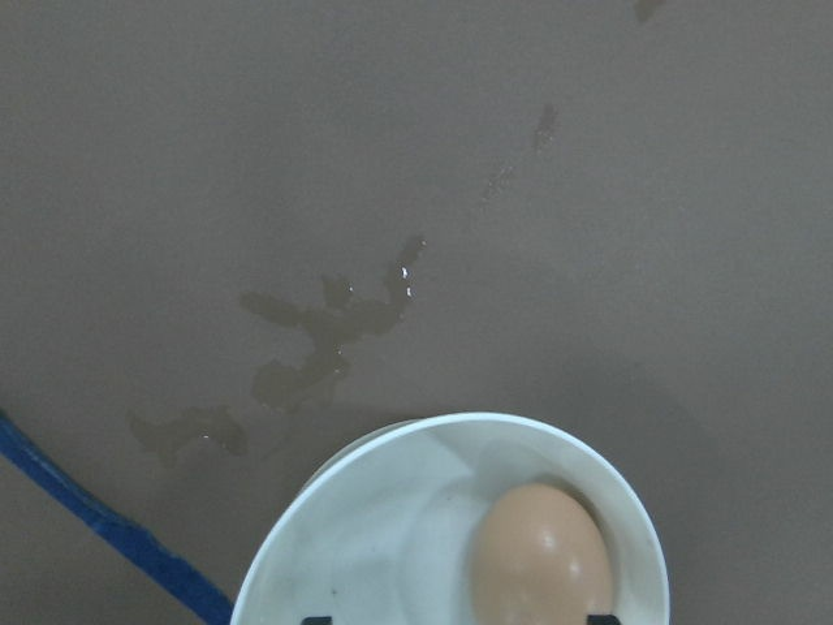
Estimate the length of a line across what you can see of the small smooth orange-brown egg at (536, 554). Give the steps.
Physical size ≈ 4.0 cm
Edge pixels: (473, 554), (607, 554)
Size in pixels = 607 − 473 = 134 px
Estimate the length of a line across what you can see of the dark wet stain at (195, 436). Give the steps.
Physical size ≈ 3.0 cm
Edge pixels: (138, 440), (245, 433)
Size in pixels = √((245 − 138)² + (440 − 433)²) = 107 px
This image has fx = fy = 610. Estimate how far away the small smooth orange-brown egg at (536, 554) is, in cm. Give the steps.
Distance = focal length × physical size / size in pixels = 610 × 4.0 / 134 = 18.2 cm
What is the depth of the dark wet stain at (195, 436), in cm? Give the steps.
Distance = focal length × physical size / size in pixels = 610 × 3.0 / 107 = 17.1 cm
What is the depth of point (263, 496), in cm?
18.7
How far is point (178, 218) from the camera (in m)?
0.177
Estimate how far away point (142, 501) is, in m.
0.179
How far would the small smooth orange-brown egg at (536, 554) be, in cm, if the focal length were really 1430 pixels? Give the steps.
Distance = focal length × physical size / size in pixels = 1430 × 4.0 / 134 = 42.7 cm
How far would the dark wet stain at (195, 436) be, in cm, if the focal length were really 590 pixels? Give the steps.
Distance = focal length × physical size / size in pixels = 590 × 3.0 / 107 = 16.5 cm
